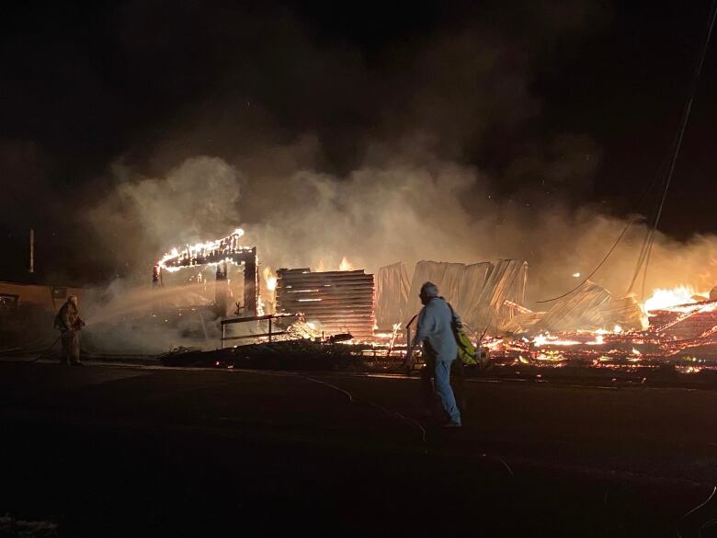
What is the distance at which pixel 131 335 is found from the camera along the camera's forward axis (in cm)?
1861

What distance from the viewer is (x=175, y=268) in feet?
67.2

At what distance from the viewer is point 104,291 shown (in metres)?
26.0

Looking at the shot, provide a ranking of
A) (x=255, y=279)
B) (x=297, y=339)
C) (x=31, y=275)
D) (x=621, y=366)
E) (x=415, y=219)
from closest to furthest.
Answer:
(x=621, y=366)
(x=297, y=339)
(x=255, y=279)
(x=415, y=219)
(x=31, y=275)

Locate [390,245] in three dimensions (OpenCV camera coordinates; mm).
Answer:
(1150, -867, 21797)

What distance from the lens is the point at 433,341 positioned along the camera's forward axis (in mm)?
6074

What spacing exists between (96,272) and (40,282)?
9.44 feet

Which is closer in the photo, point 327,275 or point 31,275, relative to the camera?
point 327,275

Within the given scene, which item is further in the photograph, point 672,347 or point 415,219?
point 415,219

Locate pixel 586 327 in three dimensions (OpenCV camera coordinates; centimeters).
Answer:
(583, 151, 1541)

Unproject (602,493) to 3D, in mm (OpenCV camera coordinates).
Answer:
(1724, 1584, 4246)

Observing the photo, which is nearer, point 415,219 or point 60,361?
point 60,361

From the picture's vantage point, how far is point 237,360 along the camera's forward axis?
45.6 ft

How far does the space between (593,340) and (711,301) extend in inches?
121

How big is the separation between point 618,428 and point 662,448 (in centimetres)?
81

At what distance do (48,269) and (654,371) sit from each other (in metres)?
29.4

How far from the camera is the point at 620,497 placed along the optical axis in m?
4.16

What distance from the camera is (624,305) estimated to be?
15289mm

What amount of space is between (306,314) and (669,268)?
13.4 metres

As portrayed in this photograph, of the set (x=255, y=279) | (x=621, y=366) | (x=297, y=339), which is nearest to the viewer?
(x=621, y=366)

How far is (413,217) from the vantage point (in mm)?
22375

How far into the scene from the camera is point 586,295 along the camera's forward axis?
15.5 m

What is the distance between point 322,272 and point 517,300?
19.0ft
